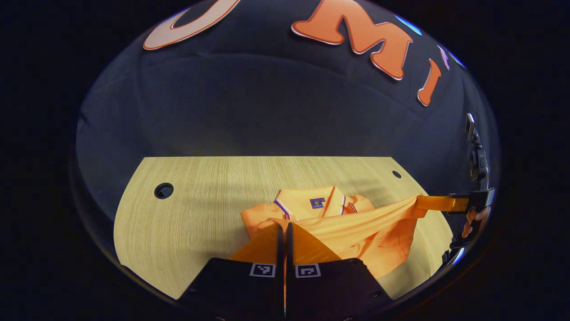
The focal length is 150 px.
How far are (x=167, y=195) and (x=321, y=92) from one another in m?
0.47

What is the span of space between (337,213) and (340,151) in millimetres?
290

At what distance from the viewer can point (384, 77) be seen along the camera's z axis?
0.898ft

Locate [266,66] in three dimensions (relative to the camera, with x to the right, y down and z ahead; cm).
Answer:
(-3.9, -23.1, 24.7)

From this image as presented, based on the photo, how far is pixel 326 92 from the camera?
315 millimetres

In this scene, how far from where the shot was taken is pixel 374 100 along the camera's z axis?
0.34 meters

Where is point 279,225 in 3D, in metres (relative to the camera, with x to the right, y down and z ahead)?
(-0.005, 0.073, 0.130)

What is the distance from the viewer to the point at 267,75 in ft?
0.87

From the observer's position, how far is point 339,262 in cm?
6.0

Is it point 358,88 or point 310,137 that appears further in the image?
point 310,137

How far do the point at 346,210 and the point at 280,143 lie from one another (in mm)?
279

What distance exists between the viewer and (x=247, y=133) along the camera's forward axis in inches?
14.75

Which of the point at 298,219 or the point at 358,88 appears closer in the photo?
the point at 298,219

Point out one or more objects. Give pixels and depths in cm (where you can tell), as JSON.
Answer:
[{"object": "orange polo shirt", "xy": [339, 223]}, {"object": "pale wood-grain table", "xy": [186, 215], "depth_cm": 22.3}]

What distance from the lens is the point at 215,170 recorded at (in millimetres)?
358

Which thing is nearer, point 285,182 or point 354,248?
point 354,248

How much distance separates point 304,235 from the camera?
112 mm

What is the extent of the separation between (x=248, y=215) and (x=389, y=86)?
0.56 meters
